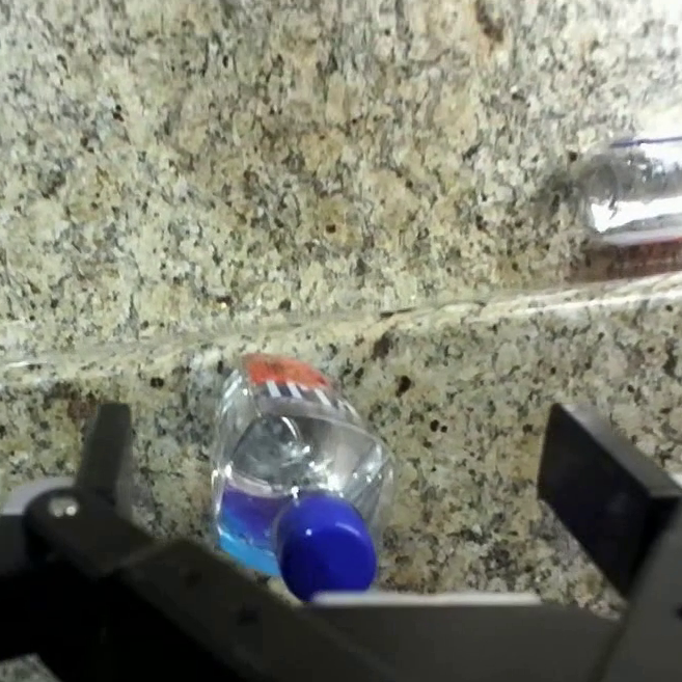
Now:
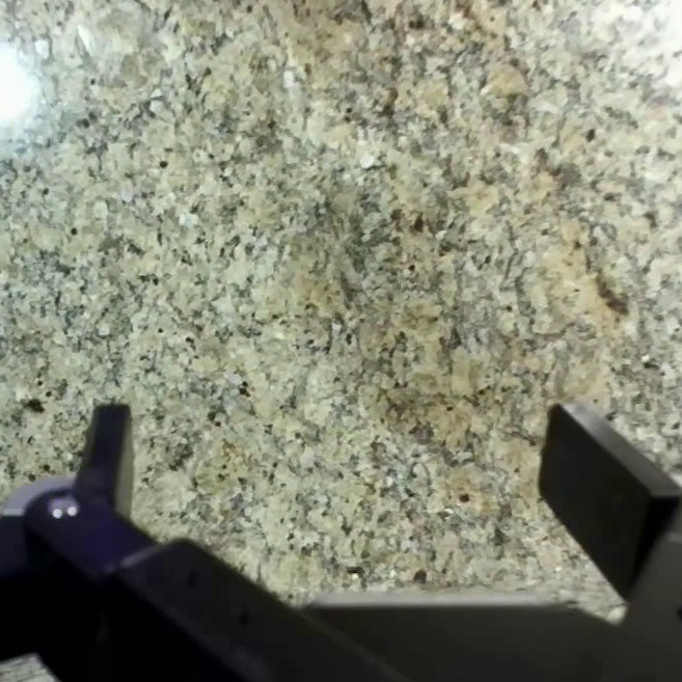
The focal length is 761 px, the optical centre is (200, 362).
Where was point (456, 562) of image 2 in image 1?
[319, 293]
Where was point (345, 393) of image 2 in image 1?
[219, 120]
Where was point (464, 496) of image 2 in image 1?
[331, 227]
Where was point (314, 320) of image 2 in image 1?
[190, 39]
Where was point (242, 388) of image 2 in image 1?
[115, 113]
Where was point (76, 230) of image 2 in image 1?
out of view
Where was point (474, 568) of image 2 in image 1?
[337, 296]
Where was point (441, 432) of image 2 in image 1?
[313, 162]
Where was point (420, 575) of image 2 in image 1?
[287, 303]
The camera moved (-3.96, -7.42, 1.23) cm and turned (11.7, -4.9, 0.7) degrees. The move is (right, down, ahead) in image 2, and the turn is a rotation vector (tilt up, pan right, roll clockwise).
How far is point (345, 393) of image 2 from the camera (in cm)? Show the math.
Same point in image 1: (219, 120)
Lens distortion: small
Without the rotation = (219, 120) rotated by (-11.7, 4.9, -0.7) degrees = (281, 281)
Shift in y = 281 - 393 = -112 px
Pixels from centre = 281 - 362 = -81 px
Depth = (focal length · move down - pixels from centre · move ahead) / shift = (761 · (-7.42) - (-81) · 1.23) / (-112) = (-5646.62 - (-99.63)) / (-112) = -5546.99 / (-112) = 49.5 cm
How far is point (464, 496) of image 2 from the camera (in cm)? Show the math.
Same point in image 1: (331, 227)
Lens distortion: small
Without the rotation = (331, 227) rotated by (-11.7, 4.9, -0.7) degrees = (396, 381)
Shift in y = 381 - 496 = -115 px
Pixels from centre = 381 - 362 = 19 px
Depth = (focal length · move down - pixels from centre · move ahead) / shift = (761 · (-7.42) - 19 · 1.23) / (-115) = (-5646.62 - 23.37) / (-115) = -5669.99 / (-115) = 49.3 cm
